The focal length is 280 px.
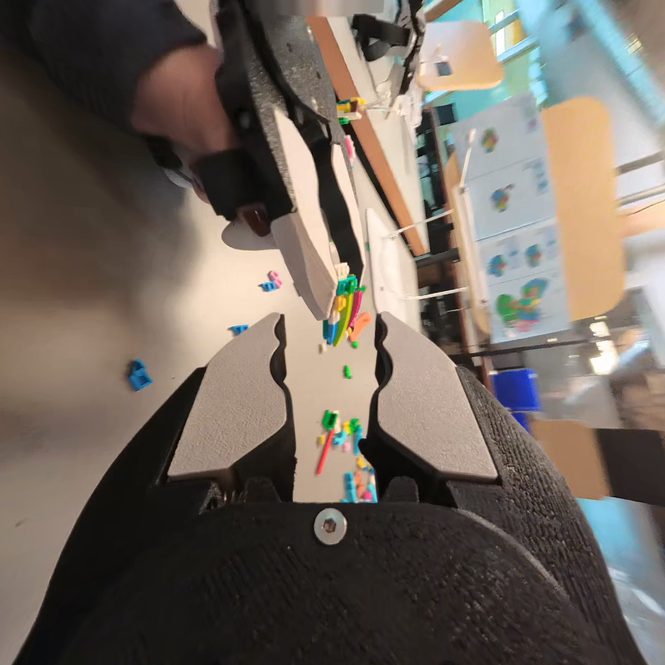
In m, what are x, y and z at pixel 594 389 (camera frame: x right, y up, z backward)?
(2.965, -0.644, -3.153)

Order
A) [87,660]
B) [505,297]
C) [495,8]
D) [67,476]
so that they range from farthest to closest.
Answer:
[495,8] > [505,297] > [67,476] > [87,660]

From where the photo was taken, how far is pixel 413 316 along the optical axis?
72.8cm

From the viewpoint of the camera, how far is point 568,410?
321.2 cm

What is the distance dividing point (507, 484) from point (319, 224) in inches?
4.77

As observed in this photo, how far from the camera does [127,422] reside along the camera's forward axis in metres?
0.144

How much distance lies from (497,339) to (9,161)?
23.79 inches

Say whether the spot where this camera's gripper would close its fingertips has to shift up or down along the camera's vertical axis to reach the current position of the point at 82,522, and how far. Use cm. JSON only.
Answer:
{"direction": "down", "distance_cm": 4.5}

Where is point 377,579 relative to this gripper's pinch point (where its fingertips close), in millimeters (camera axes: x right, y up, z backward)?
(8, -46, 101)

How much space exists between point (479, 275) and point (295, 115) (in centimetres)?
44.9

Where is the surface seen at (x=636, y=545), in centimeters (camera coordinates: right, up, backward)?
(280.7, -196.3, -257.4)

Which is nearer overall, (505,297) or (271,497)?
(271,497)

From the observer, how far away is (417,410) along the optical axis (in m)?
0.077

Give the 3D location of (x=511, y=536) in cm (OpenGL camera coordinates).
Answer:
(3.3, -3.8, -5.2)

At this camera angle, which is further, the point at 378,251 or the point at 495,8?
the point at 495,8

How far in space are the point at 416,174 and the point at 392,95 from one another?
0.403 metres

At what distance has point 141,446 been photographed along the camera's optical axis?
0.222 ft

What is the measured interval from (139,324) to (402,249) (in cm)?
69.5

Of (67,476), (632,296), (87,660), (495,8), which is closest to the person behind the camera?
(87,660)

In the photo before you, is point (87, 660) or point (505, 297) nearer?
point (87, 660)

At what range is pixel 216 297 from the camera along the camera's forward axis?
205mm

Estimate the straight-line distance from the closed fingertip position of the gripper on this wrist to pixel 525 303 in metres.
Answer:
0.491

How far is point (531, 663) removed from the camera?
3.6 centimetres

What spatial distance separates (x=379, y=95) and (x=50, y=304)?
716 mm

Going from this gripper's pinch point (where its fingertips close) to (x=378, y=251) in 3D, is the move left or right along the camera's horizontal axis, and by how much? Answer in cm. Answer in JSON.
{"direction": "right", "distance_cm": 9.1}

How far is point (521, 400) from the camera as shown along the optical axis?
5.053 ft

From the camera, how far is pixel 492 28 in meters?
4.923
